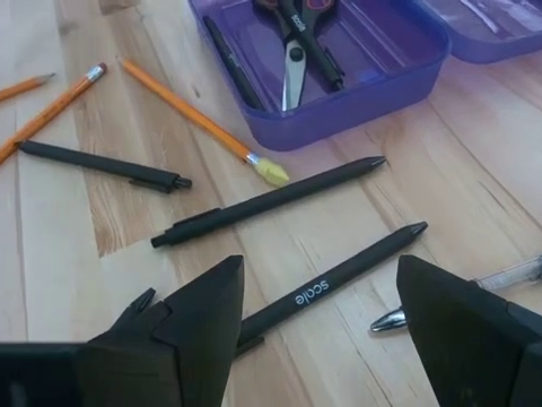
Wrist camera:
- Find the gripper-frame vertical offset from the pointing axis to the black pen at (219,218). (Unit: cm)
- Down by 2.5 cm.
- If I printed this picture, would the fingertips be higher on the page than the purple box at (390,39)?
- No.
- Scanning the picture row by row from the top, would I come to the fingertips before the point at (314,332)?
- Yes.
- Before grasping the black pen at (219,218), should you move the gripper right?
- No.
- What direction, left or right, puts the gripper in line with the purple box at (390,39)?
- Right.
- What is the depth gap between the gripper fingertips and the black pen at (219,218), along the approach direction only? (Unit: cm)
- 9.8 cm.
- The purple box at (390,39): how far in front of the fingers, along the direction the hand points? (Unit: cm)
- 21.1 cm.
